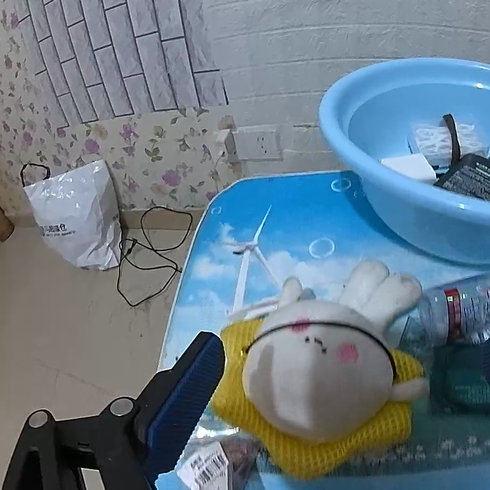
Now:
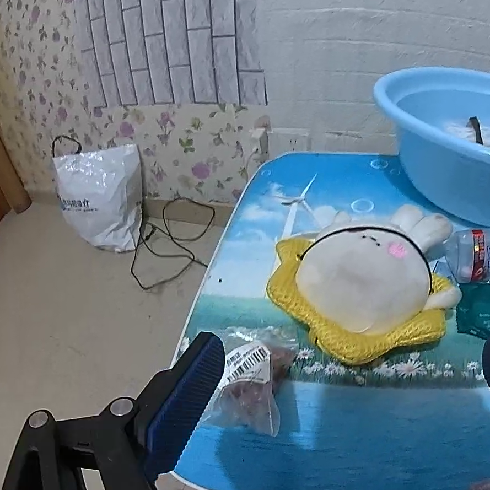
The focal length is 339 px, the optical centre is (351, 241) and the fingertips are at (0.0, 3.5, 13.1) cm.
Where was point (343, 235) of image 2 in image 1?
[285, 335]
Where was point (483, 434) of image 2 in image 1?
out of view
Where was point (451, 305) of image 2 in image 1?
[417, 397]
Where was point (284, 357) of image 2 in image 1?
[247, 452]
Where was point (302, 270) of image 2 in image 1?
[248, 369]
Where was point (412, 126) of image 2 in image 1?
[365, 171]
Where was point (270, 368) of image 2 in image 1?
[228, 480]
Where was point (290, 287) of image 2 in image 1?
[237, 391]
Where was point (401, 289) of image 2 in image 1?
[356, 398]
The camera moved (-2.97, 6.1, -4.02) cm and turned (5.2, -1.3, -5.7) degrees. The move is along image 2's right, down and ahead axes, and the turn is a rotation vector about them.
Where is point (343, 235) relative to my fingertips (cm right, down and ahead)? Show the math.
In image 1: (285, 335)
Lens distortion: small
Corrected for the turn = (285, 335) rotated by (-5.2, 1.3, 5.7) degrees = (280, 362)
Parallax in y = 362 - 235 = 127 px
Pixels from centre = 362 - 241 = 121 px
Depth = (focal length · move down - pixels from centre · move ahead) / parallax = (339 · 6.1 - 121 · (-4.02)) / 127 = (2067.9 - (-486.42)) / 127 = 2554.32 / 127 = 20.1 cm
Right of the camera = (x - centre x) · depth / focal length = (343 - 351) · 20.1 / 339 = -0.5 cm
Down from the camera = (y - centre y) · depth / focal length = (235 - 241) · 20.1 / 339 = -0.4 cm
From the fingertips = (right, down, depth) - fingertips = (-0.5, -0.4, 20.1) - (0.0, 3.5, 13.1) = (-0.5, -3.9, 7.0) cm
Between the fingers? no
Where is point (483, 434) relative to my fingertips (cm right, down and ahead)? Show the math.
In image 1: out of view, so can't triangulate
Depth by eye ≈ 16.1 cm
Right of the camera ≈ 7.6 cm
Down from the camera ≈ 11.1 cm
From the fingertips = (right, down, depth) - fingertips = (7.6, 11.1, 16.1) - (0.0, 3.5, 13.1) = (7.6, 7.6, 3.0) cm
Between the fingers? no
